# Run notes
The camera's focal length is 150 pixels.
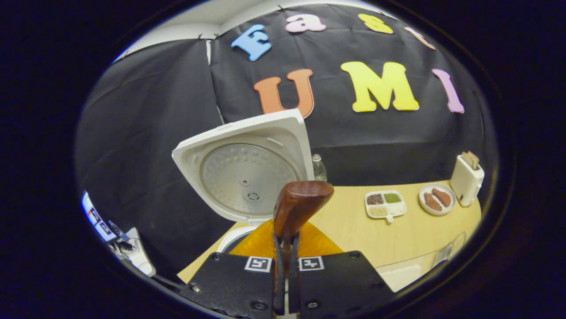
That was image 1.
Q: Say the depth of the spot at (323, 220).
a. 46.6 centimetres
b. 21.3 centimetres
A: a
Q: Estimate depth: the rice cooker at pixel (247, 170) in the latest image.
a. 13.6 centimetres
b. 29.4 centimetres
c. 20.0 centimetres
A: c
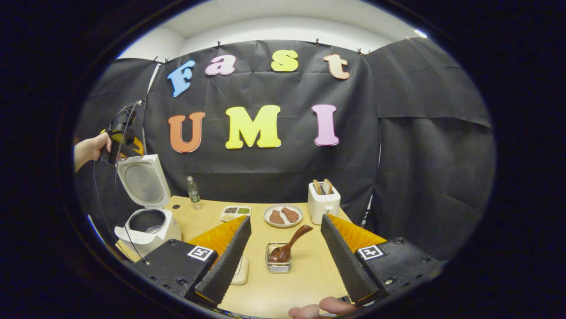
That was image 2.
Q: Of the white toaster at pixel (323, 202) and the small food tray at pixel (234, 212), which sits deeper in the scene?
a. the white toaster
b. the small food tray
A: b
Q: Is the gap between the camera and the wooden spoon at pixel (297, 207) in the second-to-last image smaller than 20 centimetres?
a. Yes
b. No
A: a
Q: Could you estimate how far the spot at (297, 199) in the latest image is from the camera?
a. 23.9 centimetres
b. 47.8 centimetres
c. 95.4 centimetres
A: c
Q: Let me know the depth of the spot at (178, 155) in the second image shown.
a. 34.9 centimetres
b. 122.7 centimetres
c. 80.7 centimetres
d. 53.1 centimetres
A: c
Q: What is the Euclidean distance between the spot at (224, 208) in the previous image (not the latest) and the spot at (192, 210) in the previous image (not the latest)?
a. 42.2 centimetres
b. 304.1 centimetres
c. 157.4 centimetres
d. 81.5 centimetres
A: d
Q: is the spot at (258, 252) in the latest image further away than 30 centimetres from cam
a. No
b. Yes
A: b
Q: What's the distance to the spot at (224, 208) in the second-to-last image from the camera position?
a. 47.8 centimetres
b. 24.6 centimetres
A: b
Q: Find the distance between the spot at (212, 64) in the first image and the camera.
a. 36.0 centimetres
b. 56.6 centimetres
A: b
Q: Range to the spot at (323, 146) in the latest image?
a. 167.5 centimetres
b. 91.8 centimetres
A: b
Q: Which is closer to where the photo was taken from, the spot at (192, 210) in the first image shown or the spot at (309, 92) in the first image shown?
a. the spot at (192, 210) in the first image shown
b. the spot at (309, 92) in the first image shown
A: b
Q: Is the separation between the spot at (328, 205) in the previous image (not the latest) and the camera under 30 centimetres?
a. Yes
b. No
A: b
